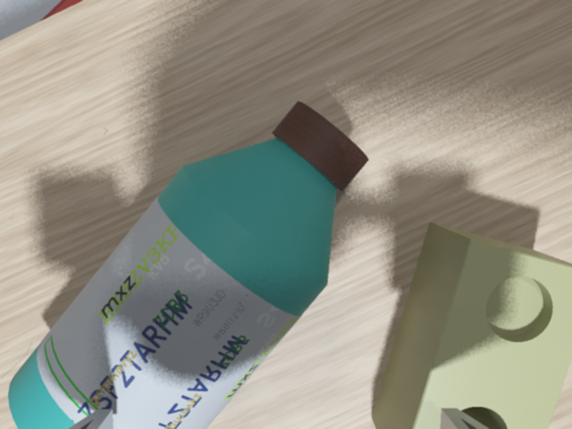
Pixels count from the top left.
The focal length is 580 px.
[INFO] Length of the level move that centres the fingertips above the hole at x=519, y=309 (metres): 0.080 m
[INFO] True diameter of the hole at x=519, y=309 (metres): 0.021 m
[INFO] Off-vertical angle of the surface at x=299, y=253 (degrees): 45°
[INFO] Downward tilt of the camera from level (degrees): 84°
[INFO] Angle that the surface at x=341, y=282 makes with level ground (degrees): 0°
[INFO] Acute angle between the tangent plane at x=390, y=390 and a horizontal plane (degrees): 90°
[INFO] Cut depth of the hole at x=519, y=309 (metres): 0.006 m
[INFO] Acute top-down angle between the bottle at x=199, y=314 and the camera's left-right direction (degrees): 50°
